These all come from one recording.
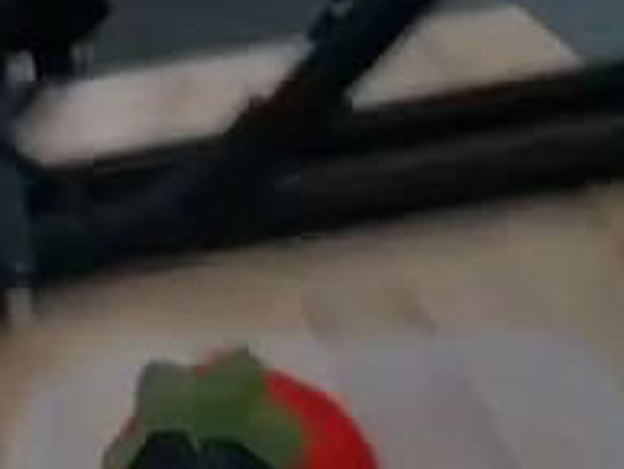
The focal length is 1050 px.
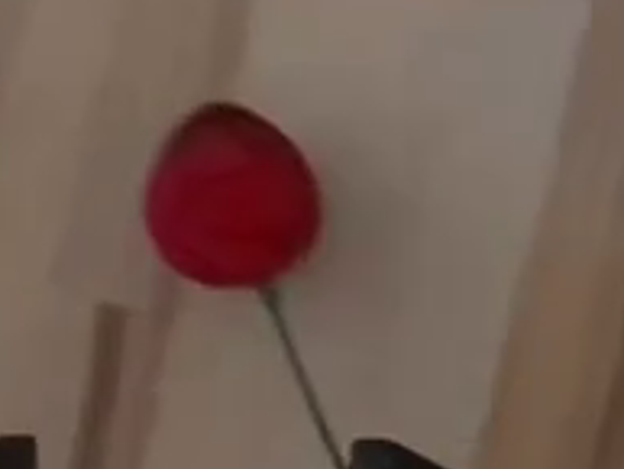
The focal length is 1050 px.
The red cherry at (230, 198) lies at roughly 5.0 inches from the camera.
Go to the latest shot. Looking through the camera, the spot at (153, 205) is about 5.1 inches away.
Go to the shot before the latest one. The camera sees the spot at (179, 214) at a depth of 17.4 inches.
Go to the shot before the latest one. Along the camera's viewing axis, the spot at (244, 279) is 17.4 inches out.
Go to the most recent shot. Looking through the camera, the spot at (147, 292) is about 5.7 inches away.
